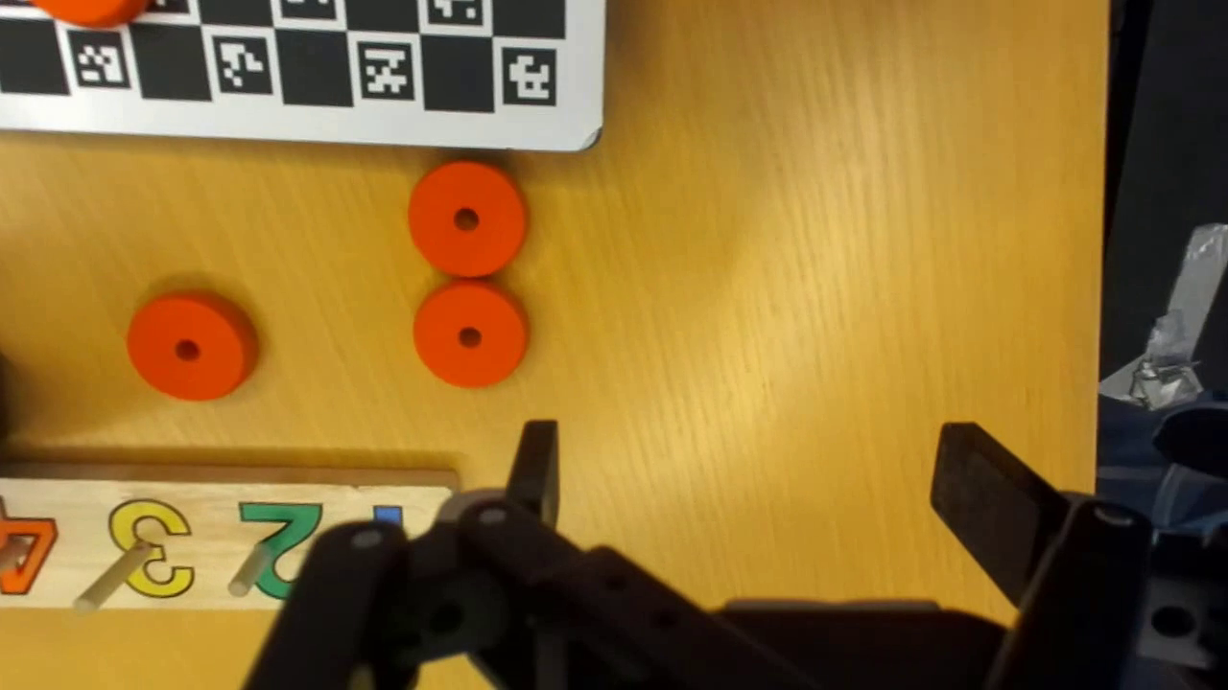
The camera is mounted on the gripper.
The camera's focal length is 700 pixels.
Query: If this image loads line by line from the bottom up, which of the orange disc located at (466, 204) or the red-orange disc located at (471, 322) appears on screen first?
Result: the red-orange disc
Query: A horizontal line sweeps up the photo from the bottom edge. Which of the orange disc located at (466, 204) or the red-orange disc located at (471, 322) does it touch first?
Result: the red-orange disc
